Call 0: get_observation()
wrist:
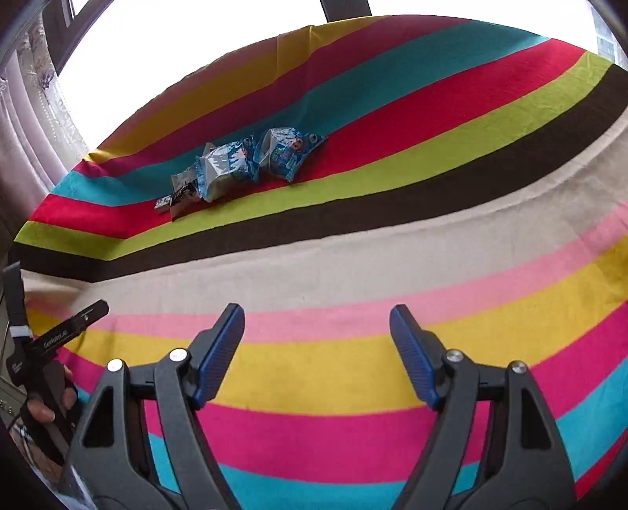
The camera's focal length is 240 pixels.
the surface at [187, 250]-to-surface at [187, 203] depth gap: 2.2 in.
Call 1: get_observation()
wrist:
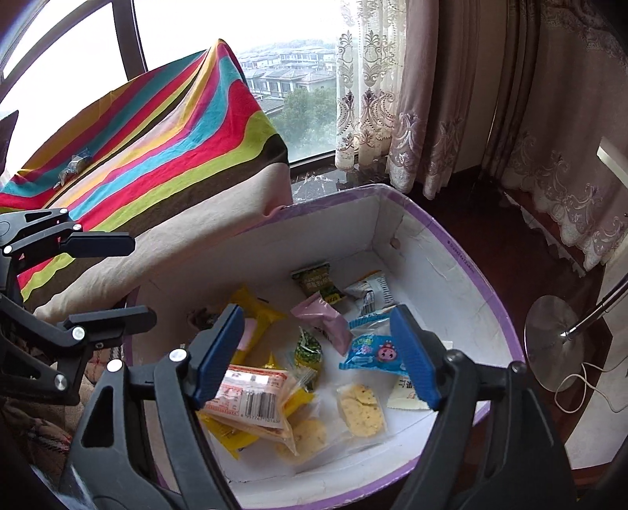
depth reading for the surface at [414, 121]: 28.8 in.
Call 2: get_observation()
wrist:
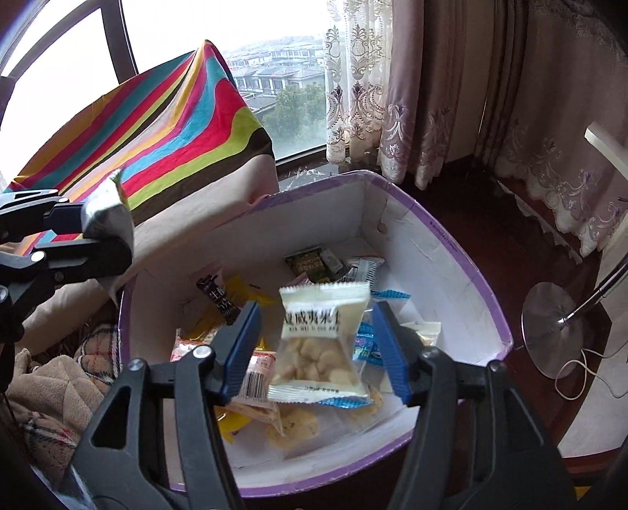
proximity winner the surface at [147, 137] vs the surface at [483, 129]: The surface at [147, 137].
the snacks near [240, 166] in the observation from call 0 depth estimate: 10.8 in.
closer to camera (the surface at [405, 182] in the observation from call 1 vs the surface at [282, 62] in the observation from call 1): The surface at [282, 62] in the observation from call 1.
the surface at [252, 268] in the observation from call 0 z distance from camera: 7.7 in.
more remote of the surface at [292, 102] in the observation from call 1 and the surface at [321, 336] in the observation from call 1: The surface at [292, 102] in the observation from call 1.
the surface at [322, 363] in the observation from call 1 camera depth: 8.9 in.
